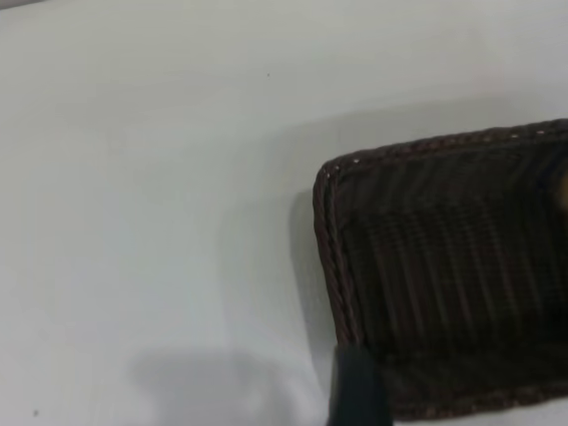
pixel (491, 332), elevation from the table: 0.7 in
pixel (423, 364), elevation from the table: 1.2 in
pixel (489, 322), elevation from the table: 0.7 in
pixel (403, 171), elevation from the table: 3.5 in
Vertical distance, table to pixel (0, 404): 0.0 in
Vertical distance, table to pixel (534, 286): 0.7 in
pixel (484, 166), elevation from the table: 3.1 in
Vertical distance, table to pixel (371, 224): 0.8 in
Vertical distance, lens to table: 21.0 in
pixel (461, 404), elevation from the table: 4.0 in
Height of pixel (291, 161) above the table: 0.0 in
